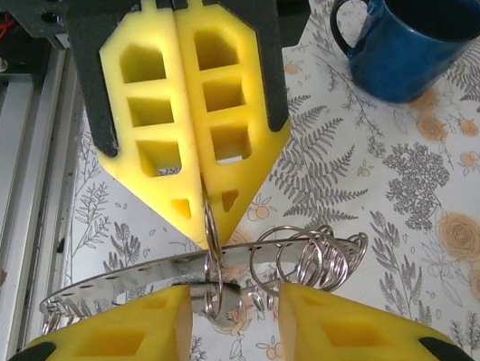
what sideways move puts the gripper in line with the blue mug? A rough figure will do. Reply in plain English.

184 mm right or so.

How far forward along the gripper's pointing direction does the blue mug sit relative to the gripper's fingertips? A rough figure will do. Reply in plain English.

Approximately 287 mm.

